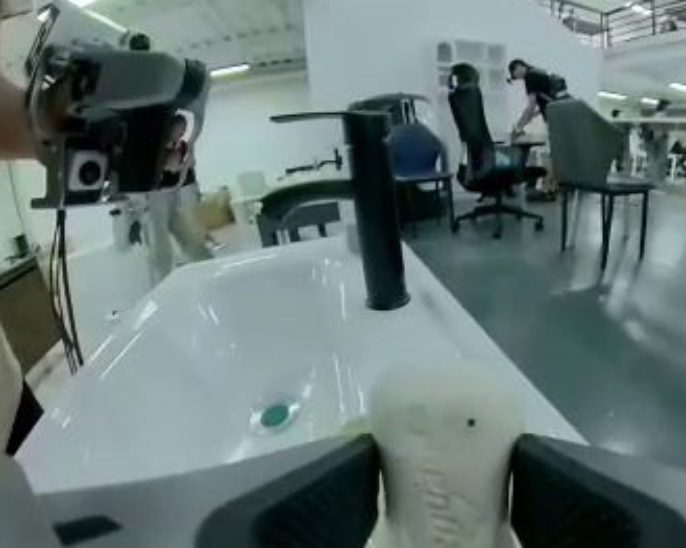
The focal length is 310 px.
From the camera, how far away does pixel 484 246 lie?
187.5 cm

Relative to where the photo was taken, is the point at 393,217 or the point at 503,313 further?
the point at 503,313

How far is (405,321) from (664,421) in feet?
2.817

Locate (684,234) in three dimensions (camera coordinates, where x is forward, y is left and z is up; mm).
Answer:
(1421, -2489, 333)

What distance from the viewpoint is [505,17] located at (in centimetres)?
302.9

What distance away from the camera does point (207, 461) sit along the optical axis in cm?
19.1

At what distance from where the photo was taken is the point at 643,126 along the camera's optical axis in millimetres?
940

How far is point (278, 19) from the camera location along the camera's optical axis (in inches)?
151.94

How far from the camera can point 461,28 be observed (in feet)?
10.028

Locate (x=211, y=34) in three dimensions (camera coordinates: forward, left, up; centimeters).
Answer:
(404.4, 211.6, 338.5)

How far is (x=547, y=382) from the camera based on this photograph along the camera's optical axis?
0.775 meters

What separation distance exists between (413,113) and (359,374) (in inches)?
106.27

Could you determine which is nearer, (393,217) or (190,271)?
(393,217)

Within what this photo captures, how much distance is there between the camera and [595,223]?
1.889m

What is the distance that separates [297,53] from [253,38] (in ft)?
2.386

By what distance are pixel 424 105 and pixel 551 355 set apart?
94.46 inches

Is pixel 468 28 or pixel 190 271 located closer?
pixel 190 271

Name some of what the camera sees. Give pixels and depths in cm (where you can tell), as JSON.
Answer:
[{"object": "black faucet", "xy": [380, 223], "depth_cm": 28.0}, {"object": "basin", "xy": [228, 355]}]
